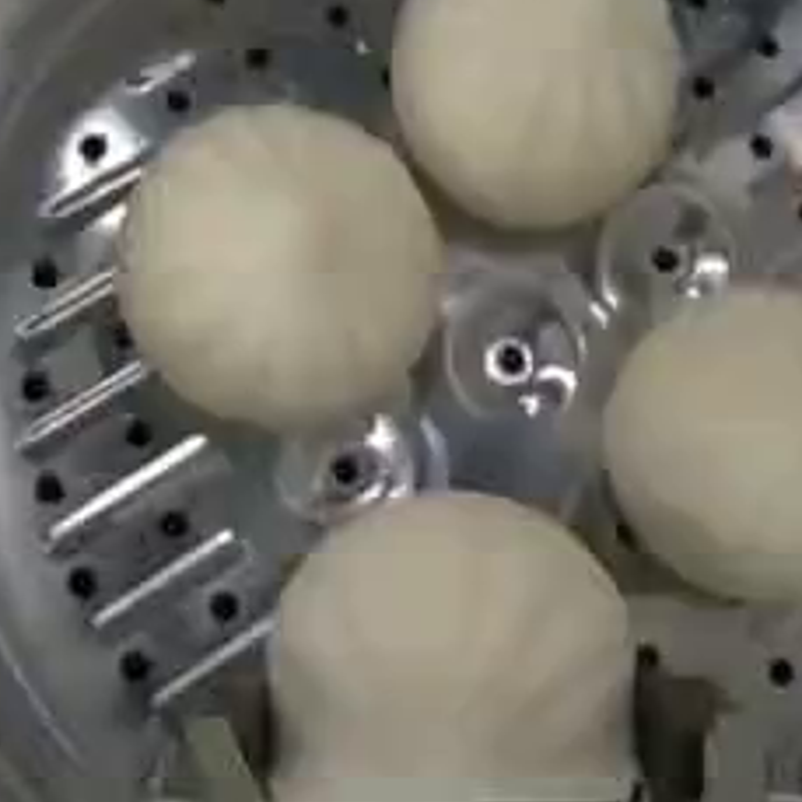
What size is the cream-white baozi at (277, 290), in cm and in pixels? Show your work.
Real size ≈ 7.0 cm
Edge pixels: (264, 424), (297, 107)
Size in the image = √((297 - 264)² + (424 - 107)²) = 319 px
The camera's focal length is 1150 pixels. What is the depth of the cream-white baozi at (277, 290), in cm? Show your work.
Distance = focal length · real size / size in the image = 1150 · 7.0 / 319 = 25.2 cm
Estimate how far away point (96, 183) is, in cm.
28.7
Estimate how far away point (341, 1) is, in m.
0.305
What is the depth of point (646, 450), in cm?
25.8
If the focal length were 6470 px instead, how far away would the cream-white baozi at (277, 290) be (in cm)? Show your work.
Distance = focal length · real size / size in the image = 6470 · 7.0 / 319 = 142.0 cm
